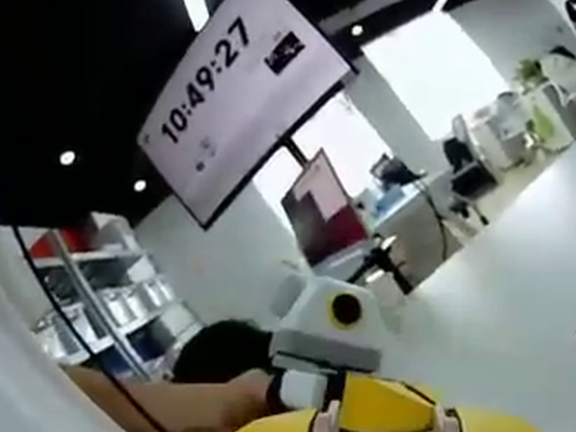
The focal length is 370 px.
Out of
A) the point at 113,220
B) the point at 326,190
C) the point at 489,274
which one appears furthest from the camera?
the point at 113,220

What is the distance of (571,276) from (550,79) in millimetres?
3456

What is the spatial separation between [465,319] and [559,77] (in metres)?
3.388

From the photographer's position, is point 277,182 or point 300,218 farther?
point 277,182

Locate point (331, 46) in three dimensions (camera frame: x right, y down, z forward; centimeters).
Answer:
(7.0, -33.9, 68.0)

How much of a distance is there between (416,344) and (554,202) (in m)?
0.359

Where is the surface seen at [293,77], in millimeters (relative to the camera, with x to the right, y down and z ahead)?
(0, -290, 744)

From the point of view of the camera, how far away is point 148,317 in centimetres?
254.5

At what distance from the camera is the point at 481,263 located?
555mm

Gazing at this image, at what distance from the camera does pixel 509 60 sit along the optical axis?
4.694 m

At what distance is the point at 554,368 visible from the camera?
237 mm

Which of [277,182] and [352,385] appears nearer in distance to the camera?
[352,385]

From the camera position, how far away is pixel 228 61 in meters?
0.799

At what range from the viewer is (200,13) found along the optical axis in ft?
7.326

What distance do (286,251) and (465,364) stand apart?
4.028 meters

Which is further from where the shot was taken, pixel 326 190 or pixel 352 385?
pixel 326 190

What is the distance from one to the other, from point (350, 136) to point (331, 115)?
403mm

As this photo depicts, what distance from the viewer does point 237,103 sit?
2.725ft

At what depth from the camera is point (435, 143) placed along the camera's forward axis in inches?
190.25

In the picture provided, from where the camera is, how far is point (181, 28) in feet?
9.677

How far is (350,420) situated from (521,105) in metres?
4.440

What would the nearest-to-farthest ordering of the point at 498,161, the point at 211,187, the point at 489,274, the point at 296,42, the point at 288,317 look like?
the point at 288,317
the point at 489,274
the point at 296,42
the point at 211,187
the point at 498,161

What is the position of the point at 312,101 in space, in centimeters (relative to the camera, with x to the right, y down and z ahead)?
(4.3, -23.7, 74.6)
